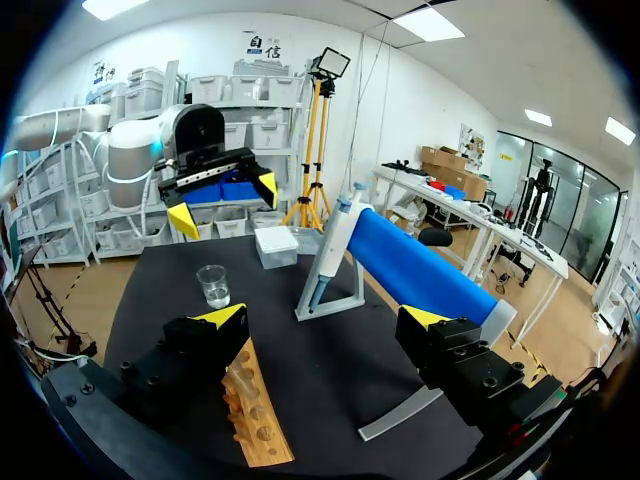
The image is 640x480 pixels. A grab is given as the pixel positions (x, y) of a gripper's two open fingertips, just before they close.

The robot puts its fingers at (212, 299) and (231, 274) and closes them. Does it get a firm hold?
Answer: Yes

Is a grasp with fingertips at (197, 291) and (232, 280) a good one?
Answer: Yes

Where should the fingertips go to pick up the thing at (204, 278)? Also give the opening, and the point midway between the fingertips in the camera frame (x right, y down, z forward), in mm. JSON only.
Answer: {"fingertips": [[196, 288], [231, 279]], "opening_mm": 87, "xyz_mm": [-244, 111, 412]}

